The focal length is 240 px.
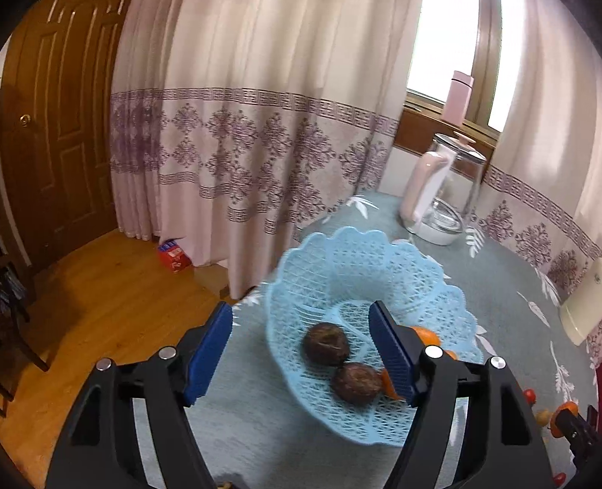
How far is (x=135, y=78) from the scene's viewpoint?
28.77 inches

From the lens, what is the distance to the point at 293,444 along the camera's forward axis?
129 millimetres

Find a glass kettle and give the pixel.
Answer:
(442, 200)

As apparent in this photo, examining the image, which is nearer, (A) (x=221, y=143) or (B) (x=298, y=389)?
(B) (x=298, y=389)

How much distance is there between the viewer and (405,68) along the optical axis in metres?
0.438

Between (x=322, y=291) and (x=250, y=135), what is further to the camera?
(x=250, y=135)

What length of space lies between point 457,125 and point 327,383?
660mm

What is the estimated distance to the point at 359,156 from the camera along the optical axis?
1.883 feet

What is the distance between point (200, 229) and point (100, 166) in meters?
0.882

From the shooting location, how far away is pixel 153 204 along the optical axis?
116.7 cm

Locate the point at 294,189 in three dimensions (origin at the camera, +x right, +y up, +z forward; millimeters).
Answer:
(-19, 171, 733)

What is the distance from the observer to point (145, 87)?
78.8 centimetres

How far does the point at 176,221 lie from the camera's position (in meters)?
1.111

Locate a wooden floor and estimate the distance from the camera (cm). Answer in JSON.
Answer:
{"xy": [100, 300], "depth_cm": 86.8}

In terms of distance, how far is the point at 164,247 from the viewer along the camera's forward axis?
1.173 metres

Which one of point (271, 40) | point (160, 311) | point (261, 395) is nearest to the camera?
point (261, 395)

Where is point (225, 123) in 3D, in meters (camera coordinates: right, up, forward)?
(-0.278, 0.448, 0.771)

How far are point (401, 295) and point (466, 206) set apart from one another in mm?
300

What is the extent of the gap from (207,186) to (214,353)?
0.930 m
